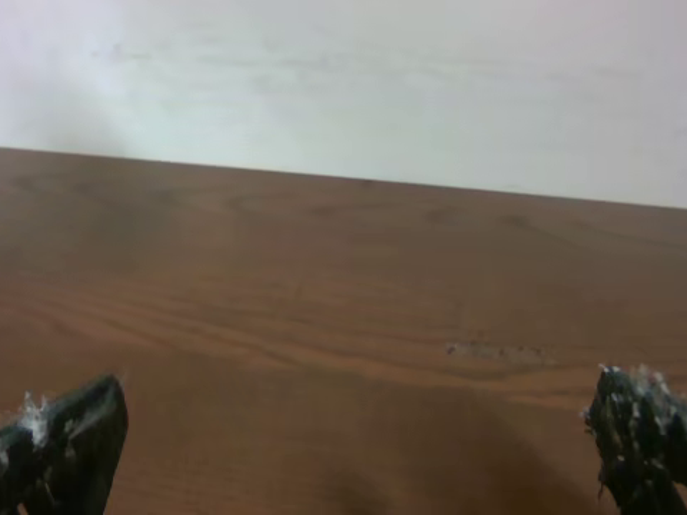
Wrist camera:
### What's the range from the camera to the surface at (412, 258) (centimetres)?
About 46.2 centimetres.

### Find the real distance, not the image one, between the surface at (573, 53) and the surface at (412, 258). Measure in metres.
About 0.294 metres.

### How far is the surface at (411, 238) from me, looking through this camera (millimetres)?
About 495 millimetres.

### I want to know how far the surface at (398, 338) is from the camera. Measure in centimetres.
About 36.3 centimetres.

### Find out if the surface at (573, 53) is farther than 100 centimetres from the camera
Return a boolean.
False

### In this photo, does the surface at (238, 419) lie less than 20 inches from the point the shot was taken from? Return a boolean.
True

